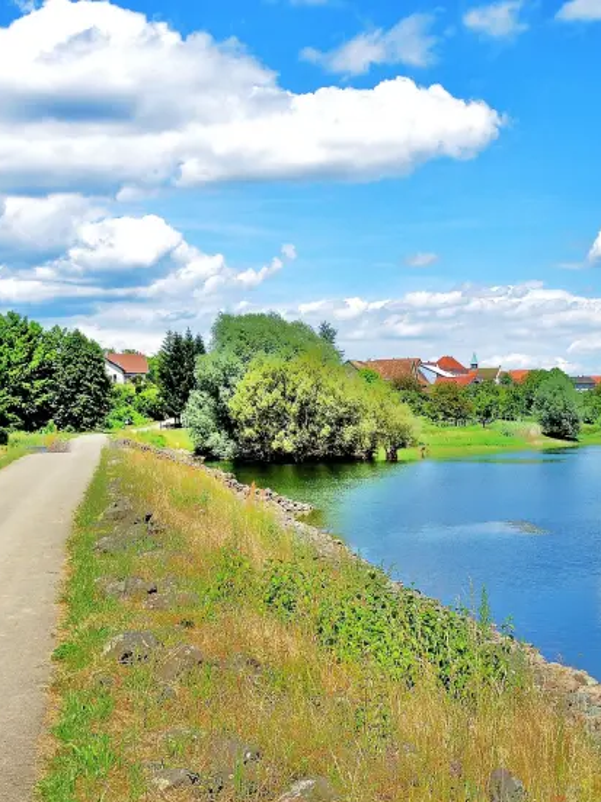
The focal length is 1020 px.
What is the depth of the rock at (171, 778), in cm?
790.2
